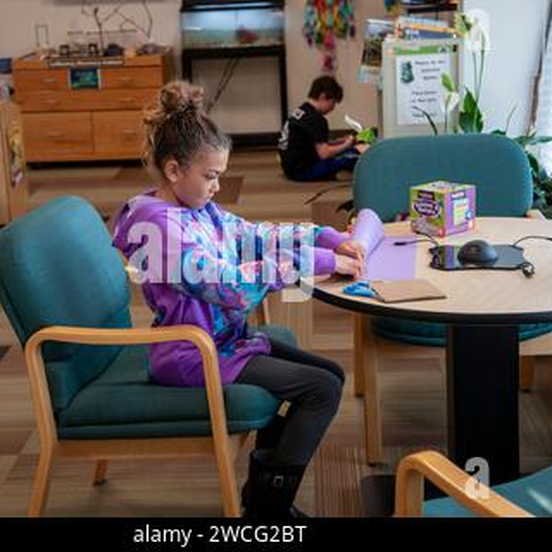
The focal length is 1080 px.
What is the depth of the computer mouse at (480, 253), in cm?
241.2
